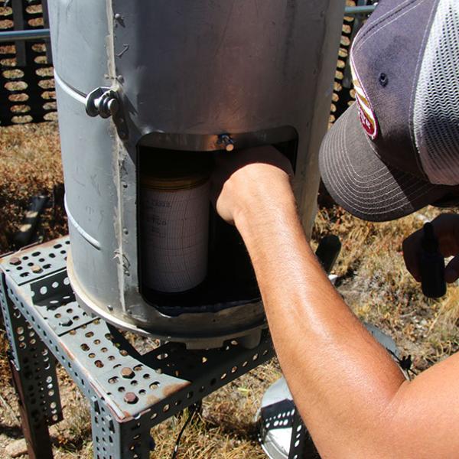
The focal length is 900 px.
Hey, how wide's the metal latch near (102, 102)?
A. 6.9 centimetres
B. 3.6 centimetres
B.
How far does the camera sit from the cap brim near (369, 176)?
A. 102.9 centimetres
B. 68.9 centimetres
A.
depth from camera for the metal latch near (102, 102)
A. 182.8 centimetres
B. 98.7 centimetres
B.
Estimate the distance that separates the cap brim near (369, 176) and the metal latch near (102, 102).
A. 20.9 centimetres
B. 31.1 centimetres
B.
